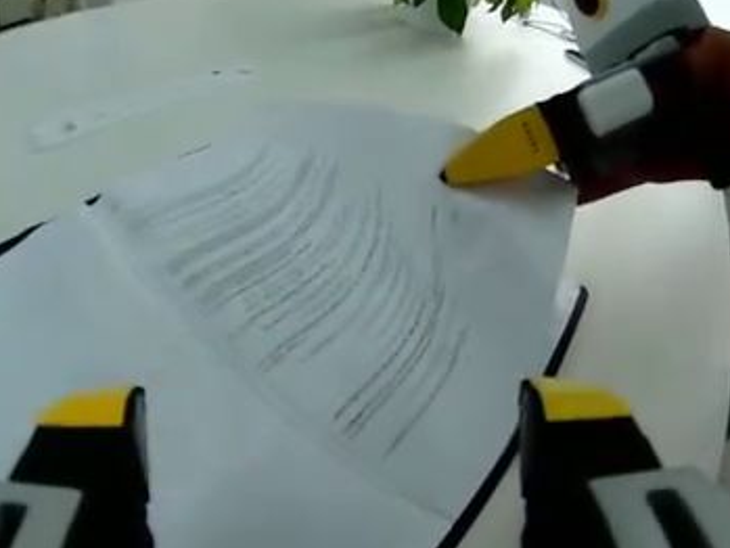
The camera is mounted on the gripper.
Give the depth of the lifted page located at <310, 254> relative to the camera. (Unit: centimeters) I'd estimate 27.0 cm.
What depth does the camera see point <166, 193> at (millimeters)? It's 289 mm away.
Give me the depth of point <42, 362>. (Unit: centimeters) Point <42, 362> sits about 18.5 cm away.
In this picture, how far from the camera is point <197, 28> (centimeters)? About 62.3 cm.
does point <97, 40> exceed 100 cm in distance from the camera no
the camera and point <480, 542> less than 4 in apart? no
